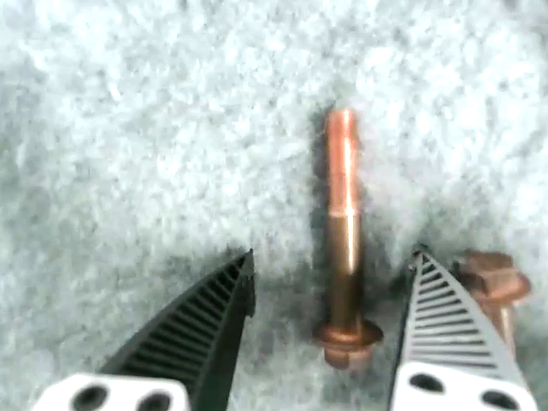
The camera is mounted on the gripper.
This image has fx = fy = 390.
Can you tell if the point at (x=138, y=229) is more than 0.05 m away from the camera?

Yes

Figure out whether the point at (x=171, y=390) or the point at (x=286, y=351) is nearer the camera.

The point at (x=171, y=390)

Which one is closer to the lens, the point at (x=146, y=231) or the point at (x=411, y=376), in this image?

The point at (x=411, y=376)

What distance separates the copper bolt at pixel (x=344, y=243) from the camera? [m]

0.116 m

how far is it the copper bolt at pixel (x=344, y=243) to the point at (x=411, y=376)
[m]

0.050 m

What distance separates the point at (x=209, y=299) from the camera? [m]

0.109 m

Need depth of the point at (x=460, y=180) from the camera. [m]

0.116 m

